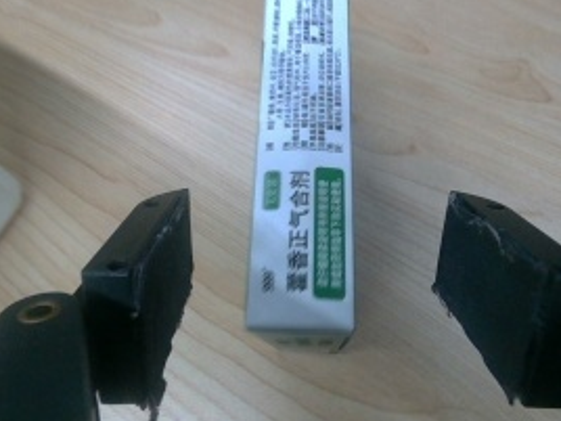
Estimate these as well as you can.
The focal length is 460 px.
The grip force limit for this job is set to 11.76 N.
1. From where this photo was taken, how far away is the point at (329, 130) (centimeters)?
About 13.0 cm
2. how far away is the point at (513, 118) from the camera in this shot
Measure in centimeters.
About 23.3 cm
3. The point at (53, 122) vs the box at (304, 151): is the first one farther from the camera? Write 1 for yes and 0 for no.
1
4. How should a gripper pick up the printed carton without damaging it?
Close gently on its two long sides so the thin cardboard isn't crushed.
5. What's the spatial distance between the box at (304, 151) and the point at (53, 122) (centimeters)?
About 18.0 cm
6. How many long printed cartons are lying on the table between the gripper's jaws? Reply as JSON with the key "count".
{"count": 1}
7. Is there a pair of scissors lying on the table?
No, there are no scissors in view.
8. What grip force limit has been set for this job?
11.76 N
